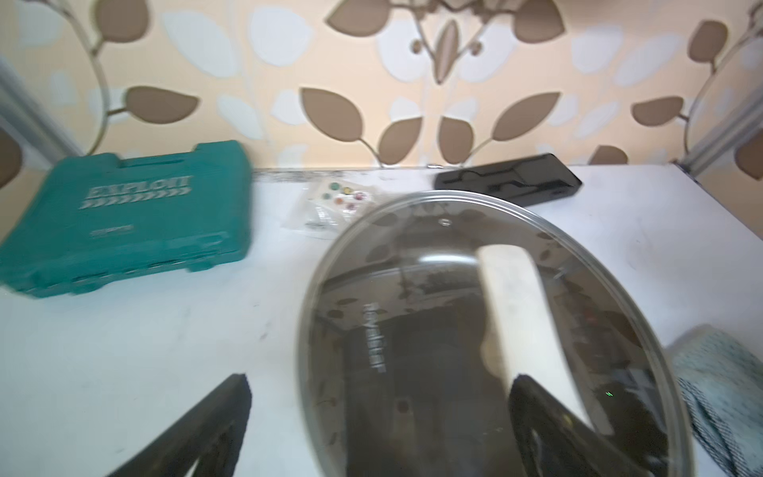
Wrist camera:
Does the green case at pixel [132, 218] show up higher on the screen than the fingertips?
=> Yes.
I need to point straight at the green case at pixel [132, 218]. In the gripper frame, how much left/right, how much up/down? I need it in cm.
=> It's 30.0 cm to the left and 3.8 cm down.
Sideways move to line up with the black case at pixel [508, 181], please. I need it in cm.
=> That's 21.7 cm to the right.
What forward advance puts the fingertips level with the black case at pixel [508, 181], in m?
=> 0.383 m.
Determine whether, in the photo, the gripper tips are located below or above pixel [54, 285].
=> In the photo, the gripper tips are below pixel [54, 285].
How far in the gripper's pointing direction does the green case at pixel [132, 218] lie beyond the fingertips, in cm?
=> Roughly 23.3 cm ahead of the tips.
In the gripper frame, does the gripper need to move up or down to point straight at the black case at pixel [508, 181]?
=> Move down.
